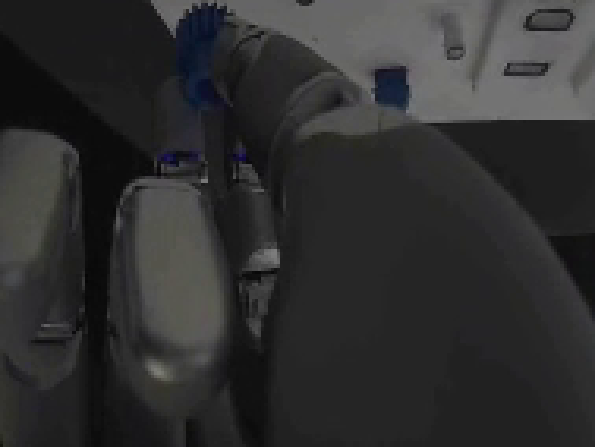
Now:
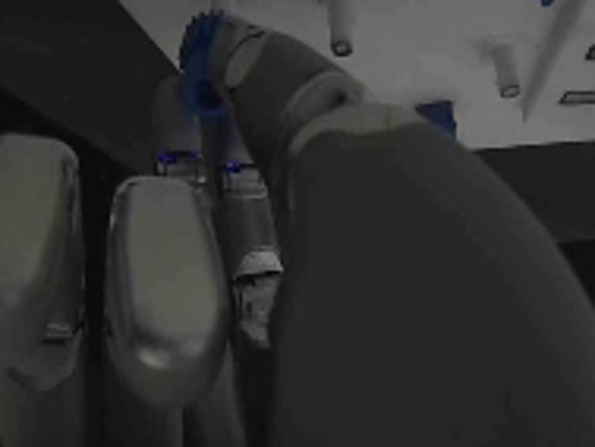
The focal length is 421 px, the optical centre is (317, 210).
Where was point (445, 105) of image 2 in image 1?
[400, 72]
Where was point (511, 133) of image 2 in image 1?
[464, 105]
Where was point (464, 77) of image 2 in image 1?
[416, 43]
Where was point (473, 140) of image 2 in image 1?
[428, 111]
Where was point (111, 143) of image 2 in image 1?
[94, 95]
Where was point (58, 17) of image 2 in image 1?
out of view
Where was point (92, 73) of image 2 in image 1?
[85, 20]
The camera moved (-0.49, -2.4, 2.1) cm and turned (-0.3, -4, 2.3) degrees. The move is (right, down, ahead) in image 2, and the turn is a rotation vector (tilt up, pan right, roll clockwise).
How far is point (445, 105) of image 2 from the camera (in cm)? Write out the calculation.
Same point in image 1: (400, 72)
Lens distortion: too large to triangulate
Estimated depth ≈ 20.8 cm
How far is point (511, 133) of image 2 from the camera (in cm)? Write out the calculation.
Same point in image 1: (464, 105)
Lens distortion: too large to triangulate
Estimated depth ≈ 24.4 cm
